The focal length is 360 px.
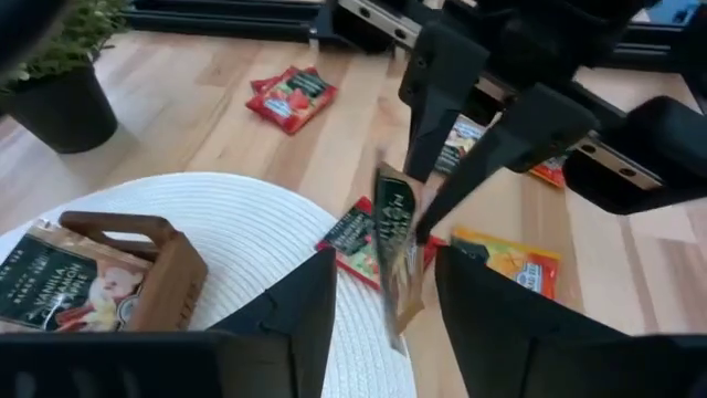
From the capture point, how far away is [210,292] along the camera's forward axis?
254 millimetres

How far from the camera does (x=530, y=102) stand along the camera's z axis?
0.145 meters

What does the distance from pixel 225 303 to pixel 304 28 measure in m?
0.354

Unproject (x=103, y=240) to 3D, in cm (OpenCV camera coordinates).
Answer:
(-16.4, 2.5, 22.9)

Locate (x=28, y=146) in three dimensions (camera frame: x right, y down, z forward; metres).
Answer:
(-0.337, -0.057, 0.363)

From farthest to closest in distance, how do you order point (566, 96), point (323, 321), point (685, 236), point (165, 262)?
point (685, 236), point (165, 262), point (566, 96), point (323, 321)

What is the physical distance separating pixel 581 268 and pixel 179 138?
37.3cm

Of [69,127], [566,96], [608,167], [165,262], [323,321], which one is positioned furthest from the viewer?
[69,127]

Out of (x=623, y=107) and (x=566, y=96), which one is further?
(x=623, y=107)

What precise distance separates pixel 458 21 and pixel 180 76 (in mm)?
381

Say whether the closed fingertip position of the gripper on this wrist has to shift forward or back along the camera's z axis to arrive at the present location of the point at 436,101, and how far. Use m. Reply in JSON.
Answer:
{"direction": "forward", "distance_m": 0.048}

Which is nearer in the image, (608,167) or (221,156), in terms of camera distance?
(608,167)

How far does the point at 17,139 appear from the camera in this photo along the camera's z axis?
370 mm

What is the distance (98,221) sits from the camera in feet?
0.709

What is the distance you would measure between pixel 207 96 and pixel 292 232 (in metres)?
0.219

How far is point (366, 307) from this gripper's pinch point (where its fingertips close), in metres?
0.144

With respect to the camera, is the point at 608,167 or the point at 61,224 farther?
the point at 61,224

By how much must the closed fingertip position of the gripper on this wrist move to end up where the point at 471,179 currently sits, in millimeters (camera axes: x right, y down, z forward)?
(39, -29, 43)

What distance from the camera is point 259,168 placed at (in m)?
0.328

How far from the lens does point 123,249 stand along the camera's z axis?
0.236 meters

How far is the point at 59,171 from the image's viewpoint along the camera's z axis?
33.8cm

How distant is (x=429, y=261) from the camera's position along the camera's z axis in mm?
260

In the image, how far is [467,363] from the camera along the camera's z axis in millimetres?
83

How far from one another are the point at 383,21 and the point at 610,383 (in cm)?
16.3

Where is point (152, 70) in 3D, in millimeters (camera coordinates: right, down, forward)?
(-252, -163, 439)

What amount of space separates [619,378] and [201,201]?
31.1 centimetres

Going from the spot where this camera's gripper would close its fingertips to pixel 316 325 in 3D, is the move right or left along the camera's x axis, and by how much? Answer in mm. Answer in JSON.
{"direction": "left", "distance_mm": 19}
